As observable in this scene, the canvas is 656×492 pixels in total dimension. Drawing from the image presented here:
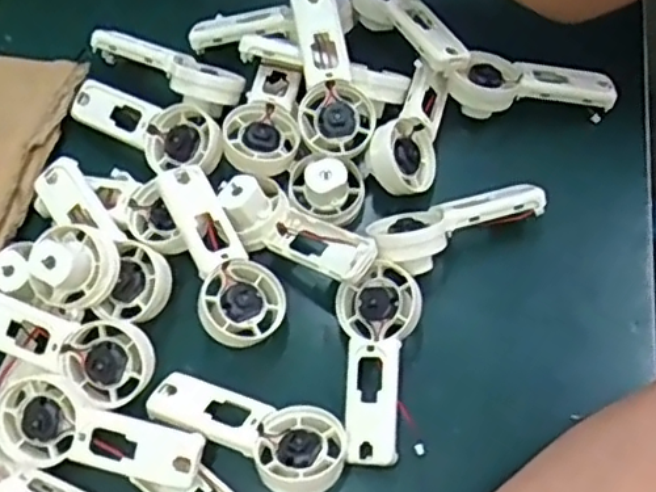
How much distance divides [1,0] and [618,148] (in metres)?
0.384

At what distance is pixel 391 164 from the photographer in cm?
36.6

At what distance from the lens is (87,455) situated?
328 mm

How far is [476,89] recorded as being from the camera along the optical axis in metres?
0.390

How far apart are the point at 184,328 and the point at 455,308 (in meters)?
0.137

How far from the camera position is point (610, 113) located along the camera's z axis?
1.333 ft

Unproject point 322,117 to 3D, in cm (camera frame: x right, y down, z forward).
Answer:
(-0.3, -6.7, 38.4)

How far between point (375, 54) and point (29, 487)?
0.286 metres

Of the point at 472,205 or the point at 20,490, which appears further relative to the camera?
the point at 472,205

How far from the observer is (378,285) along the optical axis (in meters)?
0.353

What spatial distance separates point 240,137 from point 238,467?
166 millimetres

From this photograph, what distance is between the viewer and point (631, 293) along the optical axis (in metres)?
0.371

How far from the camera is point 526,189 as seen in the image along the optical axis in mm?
372

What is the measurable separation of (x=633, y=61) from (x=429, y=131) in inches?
4.96

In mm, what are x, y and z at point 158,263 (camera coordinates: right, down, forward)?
(-82, 8, 359)

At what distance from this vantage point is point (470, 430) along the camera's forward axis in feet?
1.118

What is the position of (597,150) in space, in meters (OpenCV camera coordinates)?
(0.153, -0.054, 0.404)

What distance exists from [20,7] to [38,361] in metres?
0.243

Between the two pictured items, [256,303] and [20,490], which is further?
[256,303]

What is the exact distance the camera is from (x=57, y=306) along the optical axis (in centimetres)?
35.3
